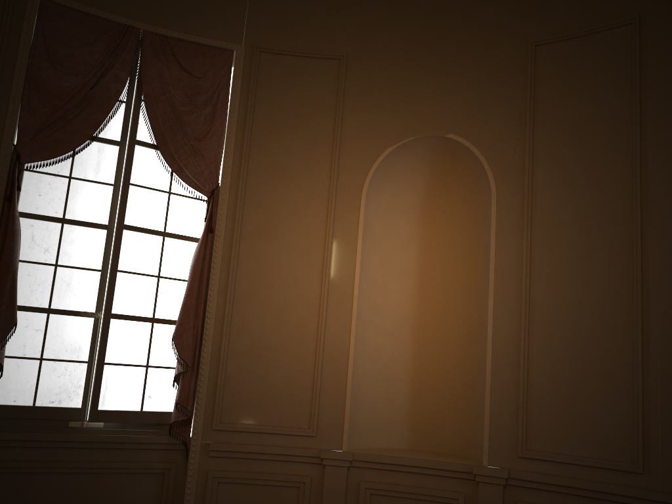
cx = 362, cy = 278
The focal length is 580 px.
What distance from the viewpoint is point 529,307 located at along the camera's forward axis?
376 cm

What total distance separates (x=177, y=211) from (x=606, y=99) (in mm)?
3039

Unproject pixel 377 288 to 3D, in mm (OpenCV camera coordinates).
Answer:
(111, 71, 4357)

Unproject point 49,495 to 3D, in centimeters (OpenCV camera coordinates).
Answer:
(-202, 140, 376)

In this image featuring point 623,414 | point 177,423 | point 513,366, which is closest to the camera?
point 623,414

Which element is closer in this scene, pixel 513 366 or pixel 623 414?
pixel 623 414

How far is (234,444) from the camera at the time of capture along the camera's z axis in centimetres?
388

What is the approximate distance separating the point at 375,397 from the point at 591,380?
4.96 ft

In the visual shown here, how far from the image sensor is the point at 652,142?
353 centimetres

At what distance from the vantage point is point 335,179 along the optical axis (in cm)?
423

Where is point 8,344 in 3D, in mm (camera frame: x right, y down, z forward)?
(-2296, 428, 3774)

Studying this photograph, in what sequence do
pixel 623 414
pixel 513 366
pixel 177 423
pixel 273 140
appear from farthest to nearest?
pixel 273 140 > pixel 177 423 > pixel 513 366 > pixel 623 414

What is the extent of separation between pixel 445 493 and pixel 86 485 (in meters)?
2.36

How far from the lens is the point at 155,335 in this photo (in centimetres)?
408

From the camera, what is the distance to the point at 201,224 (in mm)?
4337

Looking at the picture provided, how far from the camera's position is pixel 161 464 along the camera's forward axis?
4015 mm

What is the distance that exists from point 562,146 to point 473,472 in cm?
218

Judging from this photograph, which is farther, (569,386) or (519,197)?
(519,197)

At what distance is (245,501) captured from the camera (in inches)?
153

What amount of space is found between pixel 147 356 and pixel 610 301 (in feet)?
10.1

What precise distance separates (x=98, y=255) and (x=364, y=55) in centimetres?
243

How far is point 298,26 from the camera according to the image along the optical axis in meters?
4.44
